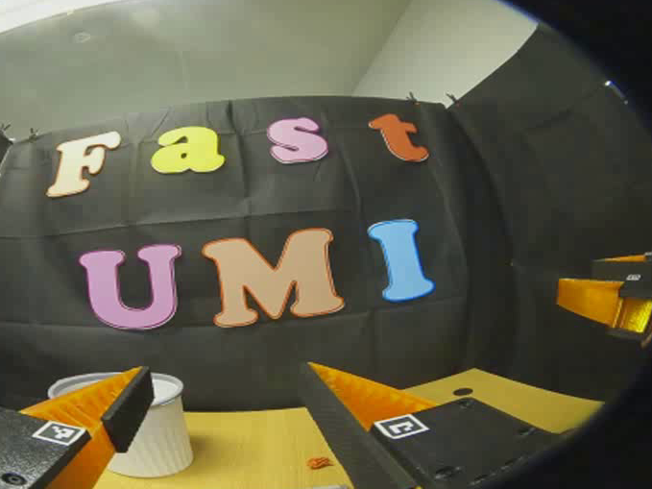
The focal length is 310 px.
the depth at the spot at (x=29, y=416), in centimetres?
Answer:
4.2 cm
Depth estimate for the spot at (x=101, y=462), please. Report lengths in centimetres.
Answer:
5.1 cm
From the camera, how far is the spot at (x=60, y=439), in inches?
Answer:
1.6 in
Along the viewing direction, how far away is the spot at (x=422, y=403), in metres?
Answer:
0.098 m
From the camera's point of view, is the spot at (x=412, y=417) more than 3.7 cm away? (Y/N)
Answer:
Y
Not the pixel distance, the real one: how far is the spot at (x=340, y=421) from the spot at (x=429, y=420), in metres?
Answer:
0.037 m
